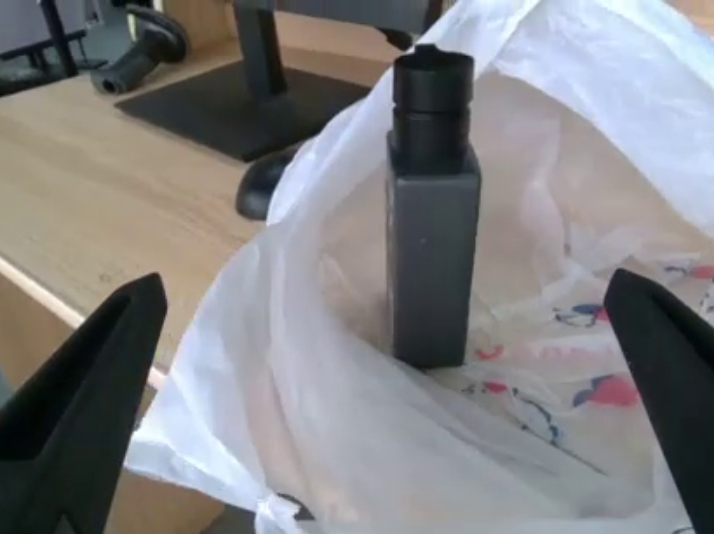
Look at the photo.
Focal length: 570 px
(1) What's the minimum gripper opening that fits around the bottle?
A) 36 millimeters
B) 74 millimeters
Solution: A
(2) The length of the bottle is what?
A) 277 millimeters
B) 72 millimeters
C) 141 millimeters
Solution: C
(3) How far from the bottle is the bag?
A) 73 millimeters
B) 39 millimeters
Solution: A
